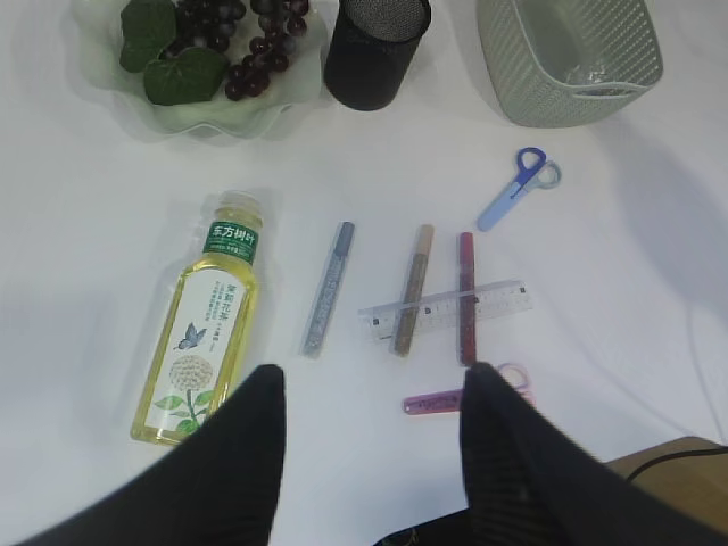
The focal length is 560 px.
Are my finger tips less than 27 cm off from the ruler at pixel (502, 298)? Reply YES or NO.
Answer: NO
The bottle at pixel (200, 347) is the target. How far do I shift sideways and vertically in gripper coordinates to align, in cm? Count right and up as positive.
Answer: [-12.1, -13.4]
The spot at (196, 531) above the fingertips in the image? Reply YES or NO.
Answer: NO
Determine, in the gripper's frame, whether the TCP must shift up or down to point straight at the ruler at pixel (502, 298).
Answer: down
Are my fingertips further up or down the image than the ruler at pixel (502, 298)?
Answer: down
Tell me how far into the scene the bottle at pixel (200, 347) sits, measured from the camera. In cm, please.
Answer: 40.4
